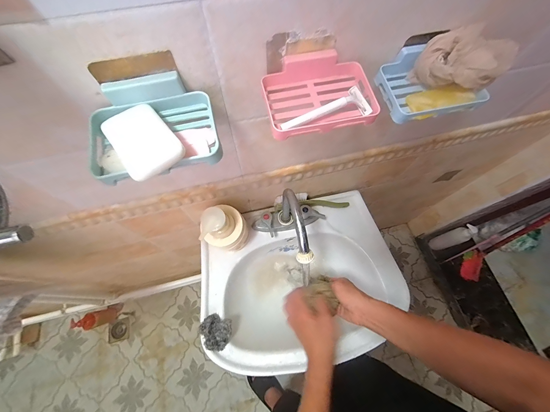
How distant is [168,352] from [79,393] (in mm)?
398

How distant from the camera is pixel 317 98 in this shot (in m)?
0.280

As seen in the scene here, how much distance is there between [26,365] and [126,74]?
161.9 cm

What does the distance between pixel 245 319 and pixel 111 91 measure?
56.2cm

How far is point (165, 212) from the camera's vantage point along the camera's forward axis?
20.54 inches

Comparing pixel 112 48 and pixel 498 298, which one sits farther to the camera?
pixel 498 298

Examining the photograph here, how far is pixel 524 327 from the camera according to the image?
1.094 m

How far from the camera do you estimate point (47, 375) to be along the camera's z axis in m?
1.075

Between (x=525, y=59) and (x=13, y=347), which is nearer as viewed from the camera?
(x=525, y=59)

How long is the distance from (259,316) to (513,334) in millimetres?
1231

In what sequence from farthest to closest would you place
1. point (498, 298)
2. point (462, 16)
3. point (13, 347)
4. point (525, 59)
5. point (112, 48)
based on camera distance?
point (498, 298) > point (13, 347) > point (525, 59) > point (462, 16) > point (112, 48)

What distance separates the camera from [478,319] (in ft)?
3.652

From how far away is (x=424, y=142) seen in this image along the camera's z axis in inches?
21.19

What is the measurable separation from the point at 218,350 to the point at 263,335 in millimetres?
141

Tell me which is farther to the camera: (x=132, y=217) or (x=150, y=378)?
(x=150, y=378)

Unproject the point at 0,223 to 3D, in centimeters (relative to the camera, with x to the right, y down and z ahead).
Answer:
(-21.8, 1.4, 18.7)

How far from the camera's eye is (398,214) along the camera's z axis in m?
1.134

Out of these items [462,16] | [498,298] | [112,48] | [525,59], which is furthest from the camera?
[498,298]

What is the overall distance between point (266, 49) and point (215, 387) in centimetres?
132.5

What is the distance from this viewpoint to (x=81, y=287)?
0.865 metres

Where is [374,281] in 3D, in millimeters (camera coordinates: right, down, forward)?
(249, 190, 591)

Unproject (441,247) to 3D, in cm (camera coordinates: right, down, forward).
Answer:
(84.4, 21.3, 119.6)

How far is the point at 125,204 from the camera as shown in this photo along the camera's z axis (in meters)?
0.451
